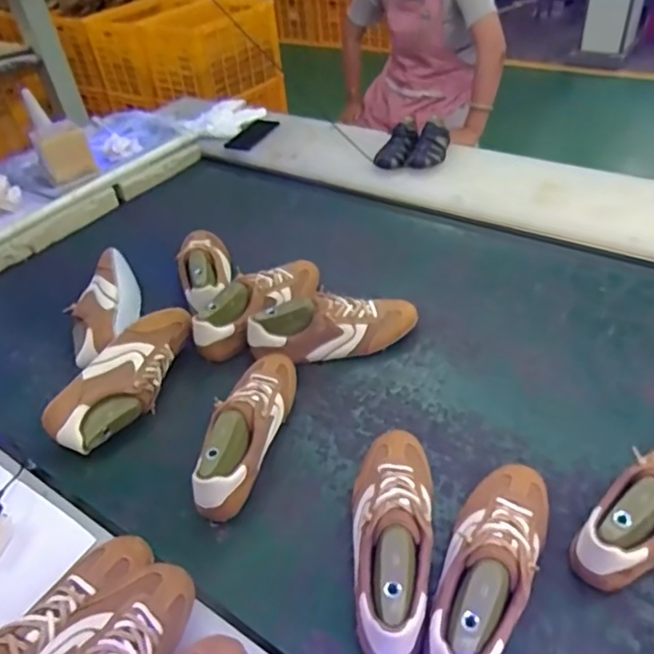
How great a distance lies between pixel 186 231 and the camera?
1.180m

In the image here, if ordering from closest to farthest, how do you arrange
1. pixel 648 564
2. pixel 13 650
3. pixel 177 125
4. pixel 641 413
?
pixel 13 650 < pixel 648 564 < pixel 641 413 < pixel 177 125

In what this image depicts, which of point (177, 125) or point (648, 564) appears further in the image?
point (177, 125)

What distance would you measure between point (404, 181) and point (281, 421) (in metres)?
0.690

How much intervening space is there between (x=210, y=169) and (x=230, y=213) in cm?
24.2

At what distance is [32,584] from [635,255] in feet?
3.465

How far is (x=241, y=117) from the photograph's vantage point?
5.063 ft

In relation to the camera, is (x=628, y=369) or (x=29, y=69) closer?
(x=628, y=369)

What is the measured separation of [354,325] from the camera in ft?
2.933

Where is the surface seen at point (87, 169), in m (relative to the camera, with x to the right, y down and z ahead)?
(-0.537, -0.354, 1.292)

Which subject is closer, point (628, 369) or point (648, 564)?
point (648, 564)

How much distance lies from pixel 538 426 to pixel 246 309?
471 mm

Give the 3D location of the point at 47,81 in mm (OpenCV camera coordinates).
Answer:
(-1137, -997, 2345)

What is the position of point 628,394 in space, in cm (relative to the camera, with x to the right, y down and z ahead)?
(42.5, 9.5, 81.2)

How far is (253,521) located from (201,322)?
1.053 feet

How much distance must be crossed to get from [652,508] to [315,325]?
493mm

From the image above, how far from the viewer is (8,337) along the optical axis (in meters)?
1.060

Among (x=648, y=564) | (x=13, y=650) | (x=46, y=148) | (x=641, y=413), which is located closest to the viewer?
(x=13, y=650)

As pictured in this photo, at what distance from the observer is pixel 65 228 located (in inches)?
49.11

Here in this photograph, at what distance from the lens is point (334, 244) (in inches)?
46.45

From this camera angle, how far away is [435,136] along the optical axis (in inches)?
51.10

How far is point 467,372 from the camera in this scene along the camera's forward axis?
864 millimetres

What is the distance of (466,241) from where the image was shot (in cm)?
112.8
